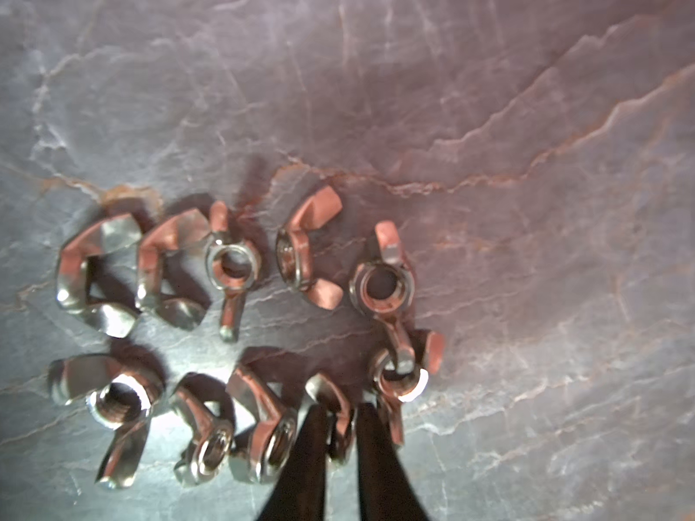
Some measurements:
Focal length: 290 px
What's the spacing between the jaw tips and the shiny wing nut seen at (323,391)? Approx. 1.1 cm.
